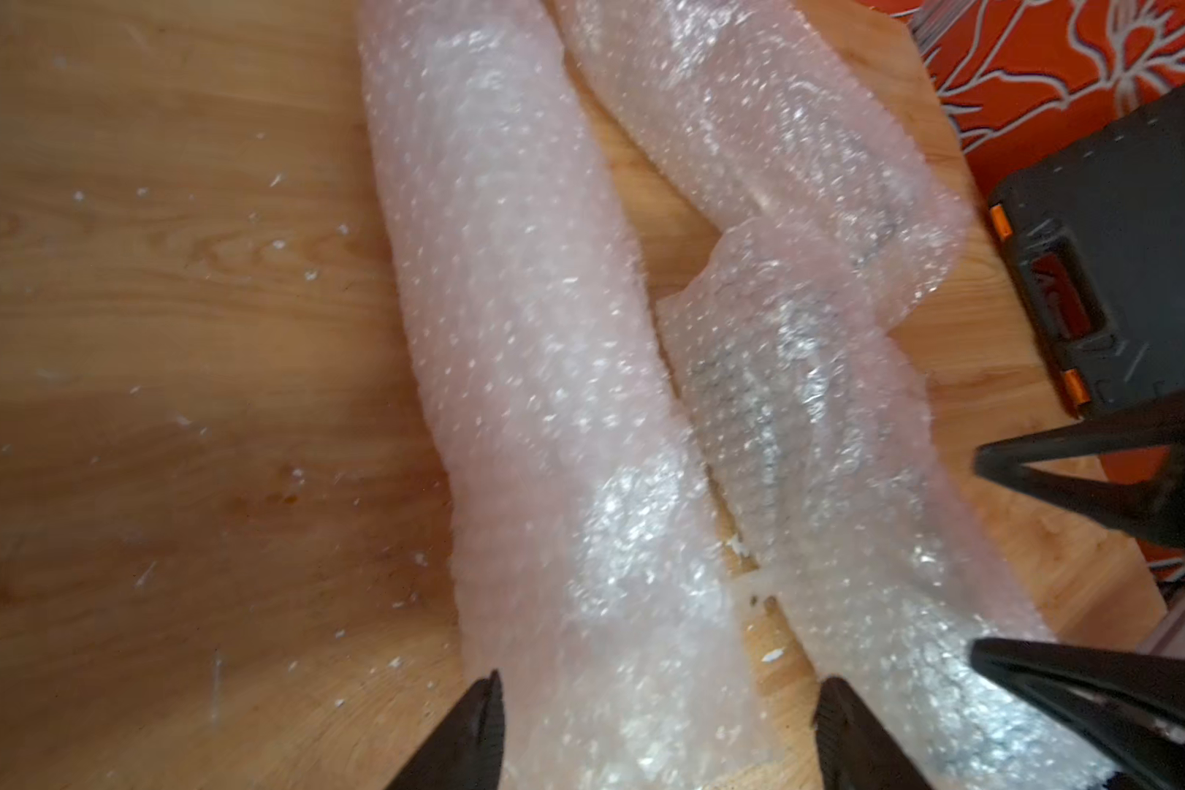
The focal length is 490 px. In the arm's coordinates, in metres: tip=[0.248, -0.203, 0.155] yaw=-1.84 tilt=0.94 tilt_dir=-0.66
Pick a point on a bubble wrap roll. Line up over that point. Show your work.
Bubble wrap roll: at (722, 80)
Where the gripper would land: (550, 674)
Error right in the picture: about 0.067 m
Error up in the picture: about 0.280 m
Picture right, in the arm's axes = (cos(yaw), sin(yaw)) = (cos(-1.84), sin(-1.84)) = (-0.266, -0.964)
Picture up, in the arm's axes = (-sin(yaw), cos(yaw)) = (0.964, -0.266)
Move = error right * picture right + error up * picture up = 0.067 * (-0.266, -0.964) + 0.280 * (0.964, -0.266) = (0.252, -0.139) m
Target = tip + move = (0.248, -0.203) + (0.252, -0.139) = (0.500, -0.342) m
Distance to move = sqrt(0.252^2 + (-0.139)^2) = 0.288 m
Already lined up (within 0.02 m)? 0.288 >= 0.02, so no
